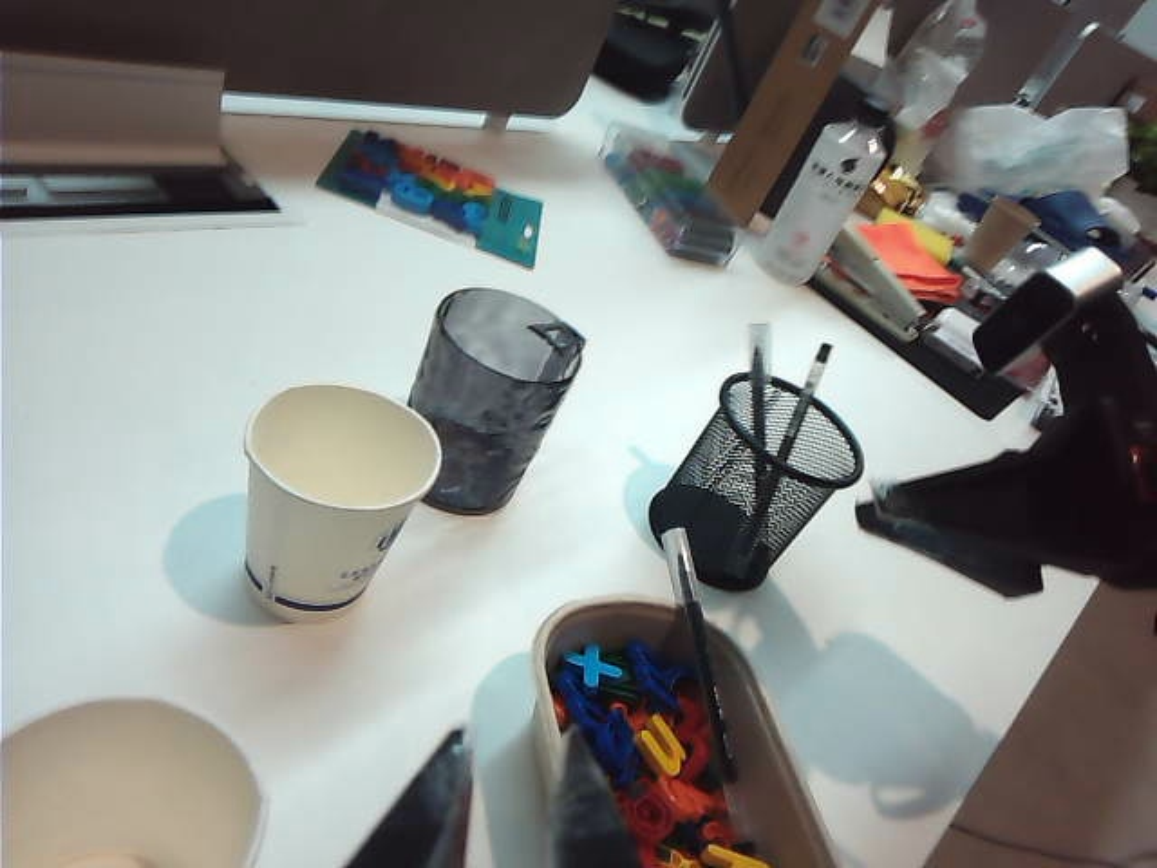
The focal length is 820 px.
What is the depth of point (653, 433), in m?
0.574
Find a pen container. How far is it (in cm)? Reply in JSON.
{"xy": [754, 478], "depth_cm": 44.1}
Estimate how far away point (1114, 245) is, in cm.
130.8
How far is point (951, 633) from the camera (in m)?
0.541
